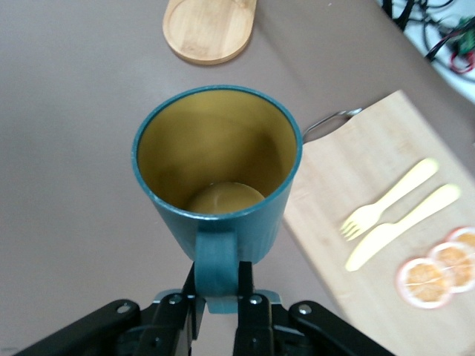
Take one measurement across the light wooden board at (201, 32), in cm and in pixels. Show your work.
Actual size: about 13.4 cm
Endpoints: (163, 32), (251, 32)
Size in the image = 251 - 163 = 88 px
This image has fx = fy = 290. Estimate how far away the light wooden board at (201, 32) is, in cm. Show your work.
Depth = focal length * actual size / size in the image = 290 * 13.4 / 88 = 44.2 cm
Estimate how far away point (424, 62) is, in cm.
43.9
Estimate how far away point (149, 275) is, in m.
0.357
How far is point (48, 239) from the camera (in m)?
0.366
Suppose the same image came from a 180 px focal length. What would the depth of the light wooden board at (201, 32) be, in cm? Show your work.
Depth = focal length * actual size / size in the image = 180 * 13.4 / 88 = 27.4 cm
